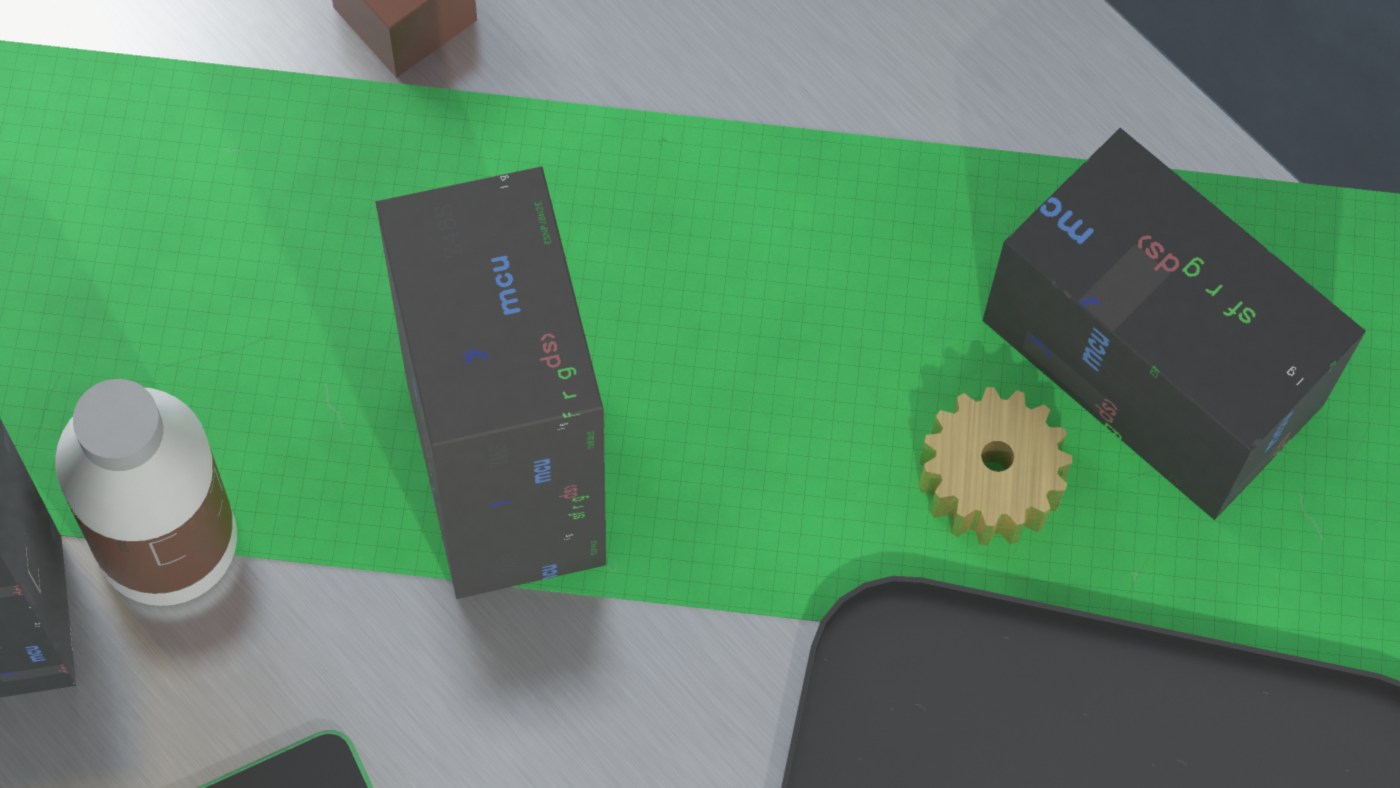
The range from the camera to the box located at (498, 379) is 105 cm.
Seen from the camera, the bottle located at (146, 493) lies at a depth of 110 cm.
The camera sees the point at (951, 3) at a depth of 130 cm.
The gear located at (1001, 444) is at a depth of 120 cm.
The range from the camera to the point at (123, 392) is 109 cm.
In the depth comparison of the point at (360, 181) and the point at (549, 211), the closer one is the point at (549, 211).
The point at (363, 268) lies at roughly 125 cm from the camera.
